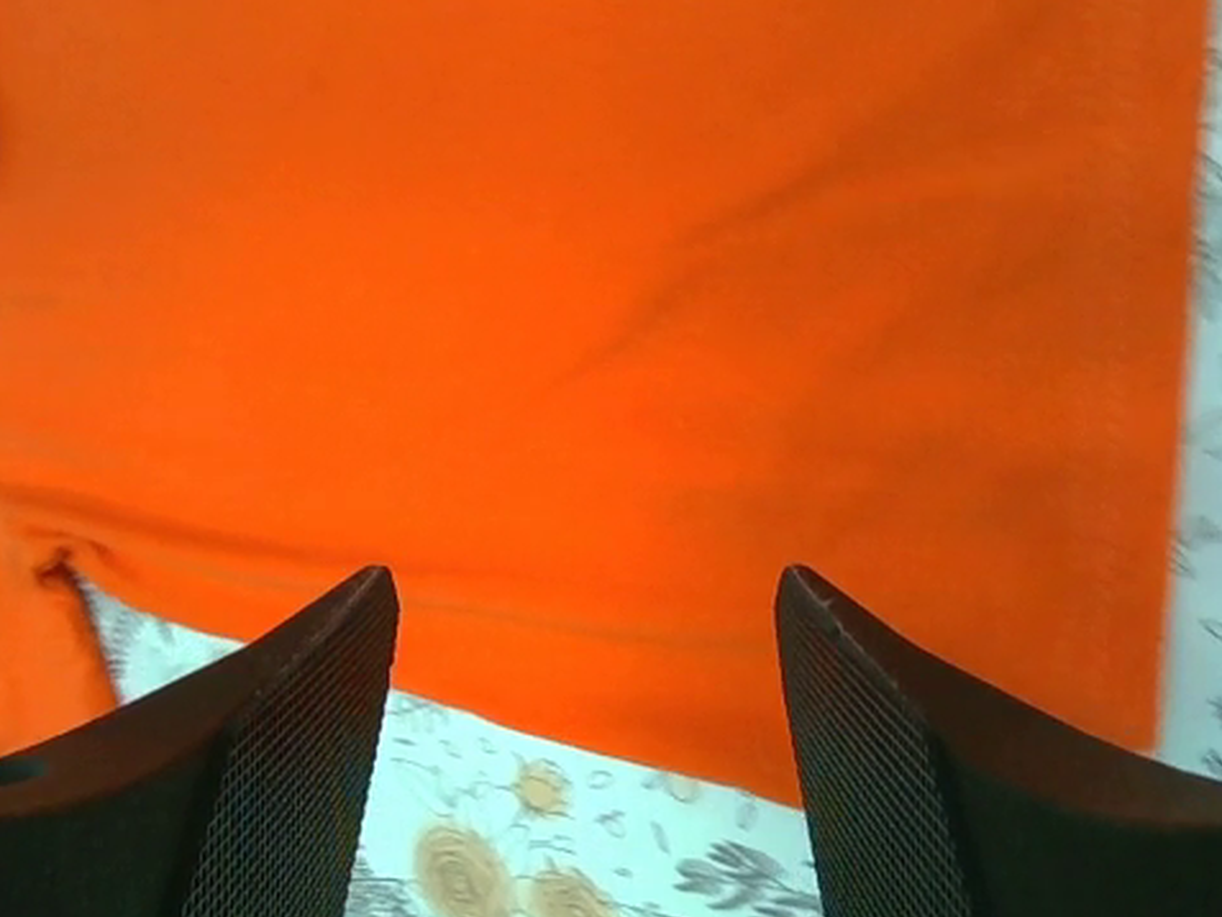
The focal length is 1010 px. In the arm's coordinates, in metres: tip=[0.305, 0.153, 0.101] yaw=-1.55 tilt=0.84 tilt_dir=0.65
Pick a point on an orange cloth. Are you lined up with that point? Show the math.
Orange cloth: at (582, 231)
Spot straight below the gripper: (808, 473)
Error right in the image: about -0.058 m
Error up in the image: about 0.052 m
Image right, in the arm's axes = (cos(yaw), sin(yaw)) = (cos(-1.55), sin(-1.55)) = (0.021, -1.000)
Image up, in the arm's axes = (-sin(yaw), cos(yaw)) = (1.000, 0.021)
Move = error right * image right + error up * image up = -0.058 * (0.021, -1.000) + 0.052 * (1.000, 0.021) = (0.051, 0.059) m
Target = tip + move = (0.305, 0.153) + (0.051, 0.059) = (0.356, 0.212) m
Length of the move = sqrt(0.051^2 + 0.059^2) = 0.078 m
Lined up (within 0.02 m)? 0.078 >= 0.02, so no
